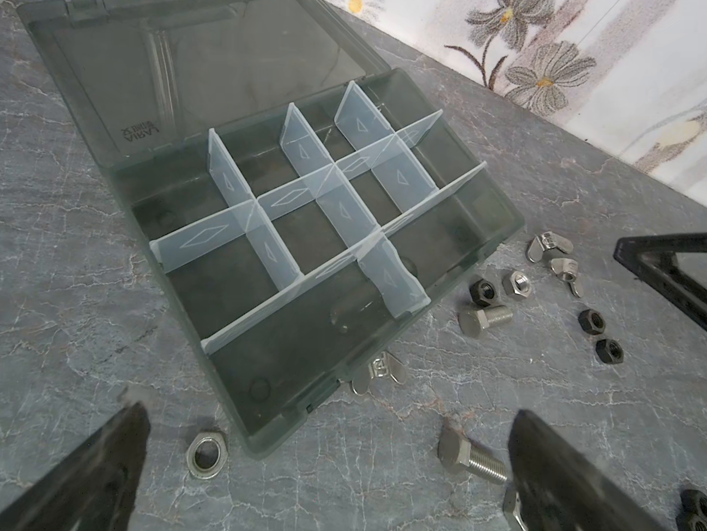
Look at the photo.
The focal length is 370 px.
> If this photo is mirrored horizontally, which side of the lid will the silver nut seen at x=515, y=283 be on, left or right? Answer in JSON.
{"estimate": "left"}
> Would the claim 'the lid sits to the left of the silver nut seen at x=515, y=283 from the camera's view' be a mistake? Answer in JSON.
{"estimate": "no"}
> With the least rotation, the arm should get the shiny silver hex-head bolt seen at x=461, y=456 off the edge of the image. Should the camera yaw right or left? Answer in JSON.
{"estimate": "left"}
> If a banner gradually covered the image from the top down, which of the lid or the shiny silver hex-head bolt seen at x=461, y=456 would be hidden first? Answer in JSON.
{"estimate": "the lid"}
